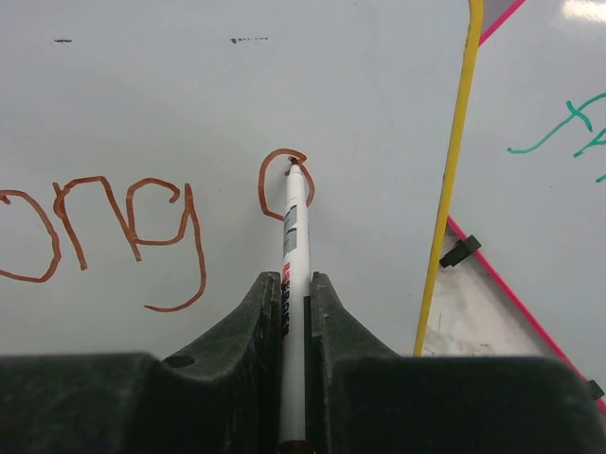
* **sensor-to-white marker seen at column 293, row 246 distance:** 15.0 cm.
* **sensor-to-board seen at column 146, row 95 distance:** 16.8 cm.
* **sensor-to-pixel column 586, row 178 distance:** 31.1 cm.
* **sensor-to-pixel column 482, row 343 distance:** 35.8 cm.
* **sensor-to-pixel column 294, row 419 distance:** 9.4 cm.
* **sensor-to-pixel column 514, row 74 distance:** 33.1 cm.
* **farther from lens, pixel column 597, row 367 or pixel column 162, row 325:** Pixel column 597, row 367.
